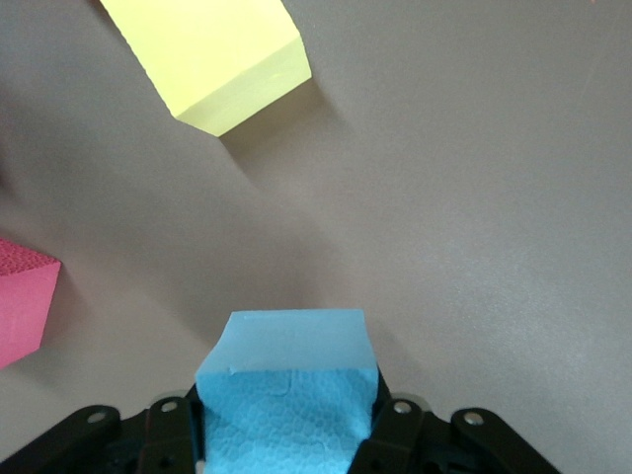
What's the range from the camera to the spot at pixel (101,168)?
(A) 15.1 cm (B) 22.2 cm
(B)
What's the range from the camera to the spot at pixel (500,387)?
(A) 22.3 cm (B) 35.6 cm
(A)
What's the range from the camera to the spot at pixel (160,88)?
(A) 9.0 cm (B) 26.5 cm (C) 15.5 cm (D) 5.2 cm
(C)
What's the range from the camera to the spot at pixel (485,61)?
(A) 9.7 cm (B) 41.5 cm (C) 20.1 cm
(C)
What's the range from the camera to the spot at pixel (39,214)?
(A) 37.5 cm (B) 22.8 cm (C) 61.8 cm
(B)
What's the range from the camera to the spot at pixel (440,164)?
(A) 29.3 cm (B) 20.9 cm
(B)
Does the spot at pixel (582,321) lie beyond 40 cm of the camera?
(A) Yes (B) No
(B)
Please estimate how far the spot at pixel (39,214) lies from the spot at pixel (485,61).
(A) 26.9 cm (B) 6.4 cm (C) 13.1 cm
(A)
